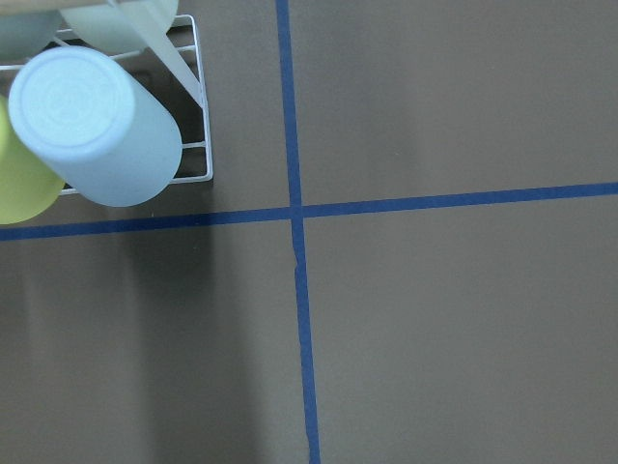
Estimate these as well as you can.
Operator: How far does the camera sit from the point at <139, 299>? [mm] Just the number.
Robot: 361
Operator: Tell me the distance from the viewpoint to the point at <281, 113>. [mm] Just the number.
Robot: 366
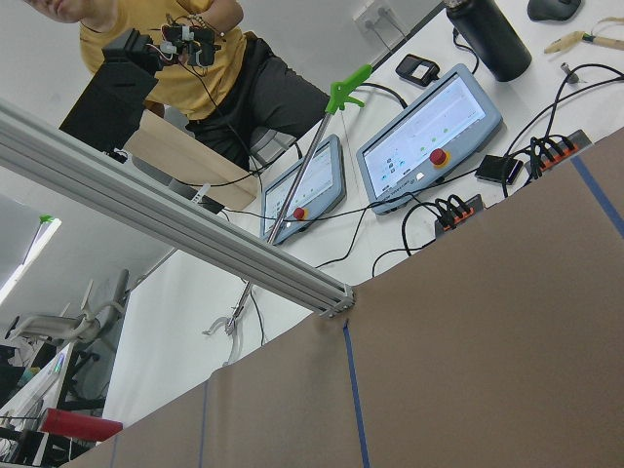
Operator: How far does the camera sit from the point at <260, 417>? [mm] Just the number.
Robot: 784
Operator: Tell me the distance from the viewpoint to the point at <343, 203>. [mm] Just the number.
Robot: 1055
